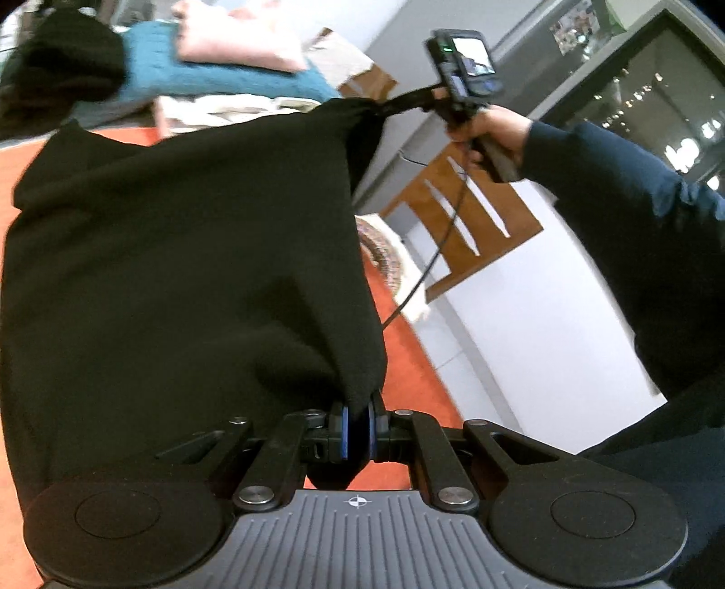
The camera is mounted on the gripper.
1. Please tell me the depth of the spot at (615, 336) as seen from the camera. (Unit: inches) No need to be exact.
51 in.
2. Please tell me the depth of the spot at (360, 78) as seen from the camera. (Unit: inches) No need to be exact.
37 in.
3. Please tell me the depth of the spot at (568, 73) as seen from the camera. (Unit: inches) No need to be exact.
45 in.
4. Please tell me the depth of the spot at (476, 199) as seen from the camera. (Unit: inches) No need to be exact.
39 in.
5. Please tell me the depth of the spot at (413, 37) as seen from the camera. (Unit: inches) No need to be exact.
40 in.
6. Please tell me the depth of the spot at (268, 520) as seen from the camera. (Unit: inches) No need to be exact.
2 in.
